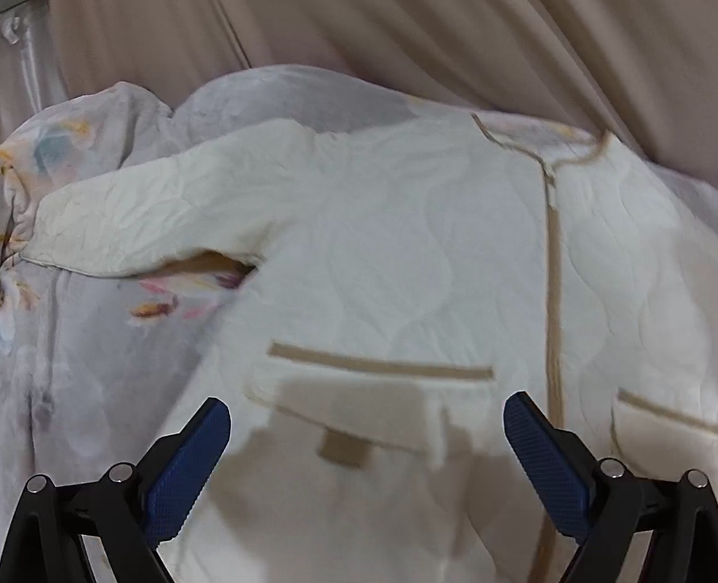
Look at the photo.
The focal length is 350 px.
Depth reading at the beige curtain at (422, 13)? Approx. 0.328m.
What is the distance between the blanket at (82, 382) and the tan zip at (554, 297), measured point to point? Approx. 0.434m.
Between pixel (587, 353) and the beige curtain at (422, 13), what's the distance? Approx. 0.417m.
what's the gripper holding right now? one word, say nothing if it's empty nothing
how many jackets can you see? there is one jacket.
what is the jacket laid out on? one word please blanket
